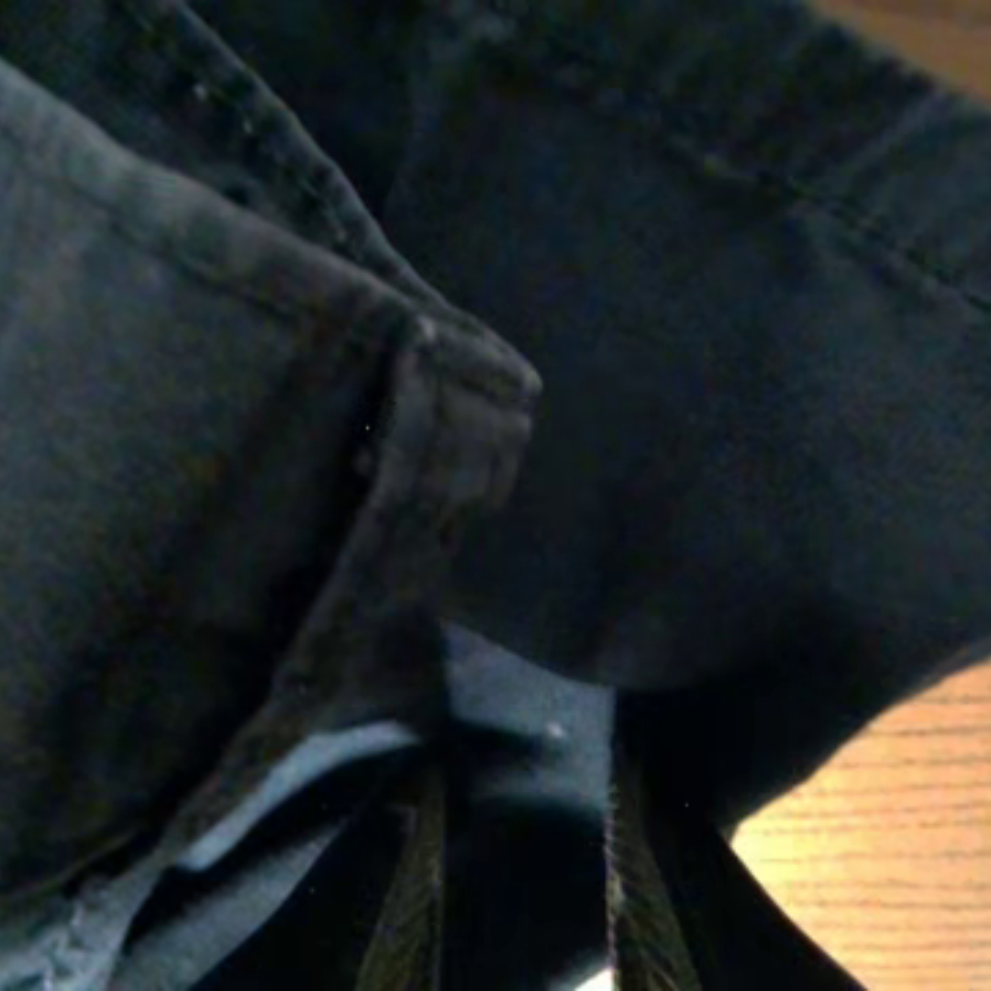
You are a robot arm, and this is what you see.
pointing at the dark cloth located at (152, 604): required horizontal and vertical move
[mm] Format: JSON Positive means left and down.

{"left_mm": 36, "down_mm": -24}

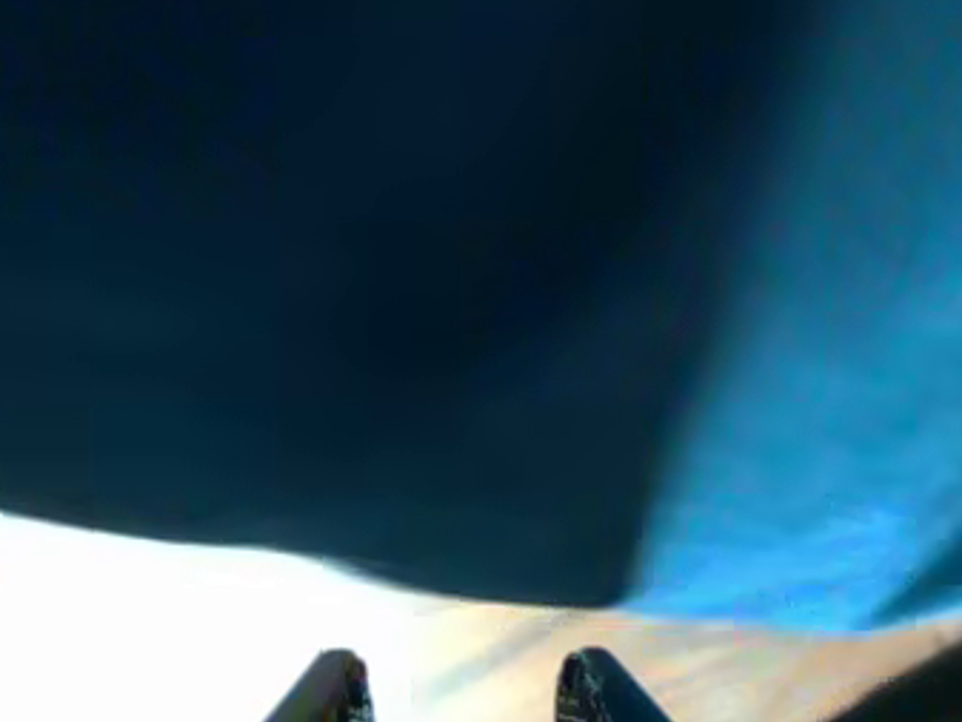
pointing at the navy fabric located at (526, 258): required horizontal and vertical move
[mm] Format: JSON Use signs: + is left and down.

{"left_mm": -8, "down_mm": -34}

